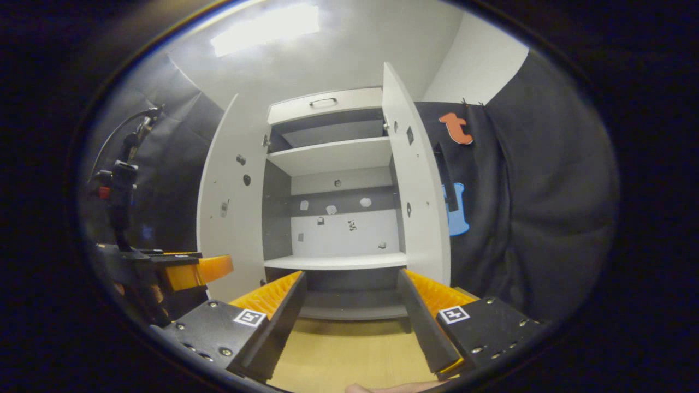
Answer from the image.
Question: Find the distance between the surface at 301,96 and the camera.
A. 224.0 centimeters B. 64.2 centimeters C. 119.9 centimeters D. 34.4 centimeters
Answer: B

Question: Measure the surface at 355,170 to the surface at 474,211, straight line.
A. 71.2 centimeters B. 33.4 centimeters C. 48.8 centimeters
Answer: A

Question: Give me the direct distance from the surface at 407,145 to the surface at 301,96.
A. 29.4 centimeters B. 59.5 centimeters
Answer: B

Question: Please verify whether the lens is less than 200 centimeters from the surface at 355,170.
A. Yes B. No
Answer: A

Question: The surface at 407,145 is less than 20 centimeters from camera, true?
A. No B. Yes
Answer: A

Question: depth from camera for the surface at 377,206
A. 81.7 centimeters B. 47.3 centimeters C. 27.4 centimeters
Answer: A

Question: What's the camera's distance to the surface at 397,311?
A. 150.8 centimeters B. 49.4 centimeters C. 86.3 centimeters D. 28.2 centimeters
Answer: B

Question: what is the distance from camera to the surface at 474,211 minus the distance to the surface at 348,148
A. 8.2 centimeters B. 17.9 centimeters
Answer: B

